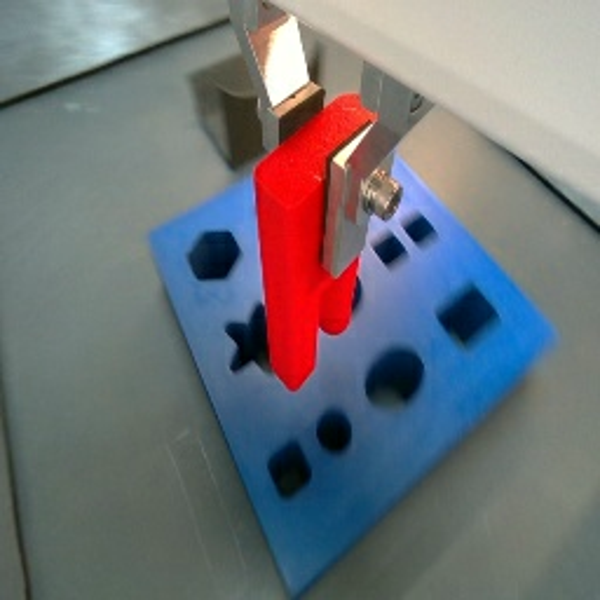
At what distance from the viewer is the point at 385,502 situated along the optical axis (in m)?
0.212

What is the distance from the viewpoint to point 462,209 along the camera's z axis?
38.3 centimetres

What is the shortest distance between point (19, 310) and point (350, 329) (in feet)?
0.961

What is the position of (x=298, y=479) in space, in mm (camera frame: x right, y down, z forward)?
(4, 93, 257)

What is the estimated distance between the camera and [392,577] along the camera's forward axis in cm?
23.8

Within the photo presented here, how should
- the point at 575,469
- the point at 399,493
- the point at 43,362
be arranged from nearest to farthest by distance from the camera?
the point at 399,493 → the point at 575,469 → the point at 43,362

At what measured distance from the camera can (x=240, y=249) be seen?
295 mm

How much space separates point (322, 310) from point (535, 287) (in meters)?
0.258

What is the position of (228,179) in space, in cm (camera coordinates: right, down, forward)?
(-7.0, -10.1, 40.0)

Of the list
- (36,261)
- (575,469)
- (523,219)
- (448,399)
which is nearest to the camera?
(448,399)

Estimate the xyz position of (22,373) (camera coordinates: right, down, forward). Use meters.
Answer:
(-0.223, 0.044, 0.300)

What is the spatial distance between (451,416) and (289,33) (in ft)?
0.644

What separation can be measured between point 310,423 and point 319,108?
0.148 metres

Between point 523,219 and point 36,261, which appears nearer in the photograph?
point 36,261

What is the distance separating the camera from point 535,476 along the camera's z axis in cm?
26.7

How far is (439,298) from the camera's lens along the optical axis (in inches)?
10.80

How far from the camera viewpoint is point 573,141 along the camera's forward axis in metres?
0.058

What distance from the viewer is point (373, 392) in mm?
285

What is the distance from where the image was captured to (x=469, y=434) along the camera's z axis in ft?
0.918

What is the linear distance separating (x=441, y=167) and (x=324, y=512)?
0.324 m

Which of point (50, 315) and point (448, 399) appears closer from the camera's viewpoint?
point (448, 399)

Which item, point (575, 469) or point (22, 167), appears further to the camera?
point (22, 167)

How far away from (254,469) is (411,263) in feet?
0.548
